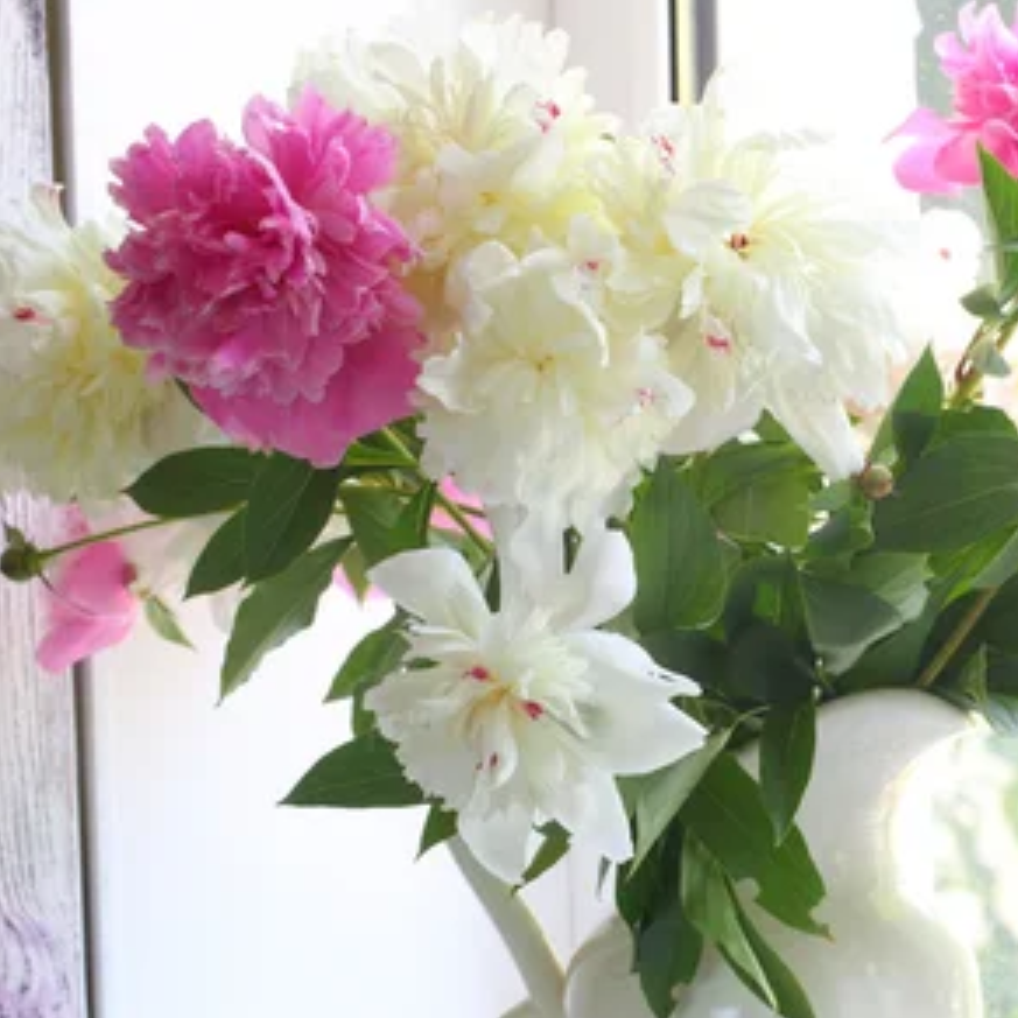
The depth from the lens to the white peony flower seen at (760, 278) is 1.3 m.
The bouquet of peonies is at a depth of 1.3 m.
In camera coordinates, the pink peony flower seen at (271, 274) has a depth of 1.2 m.
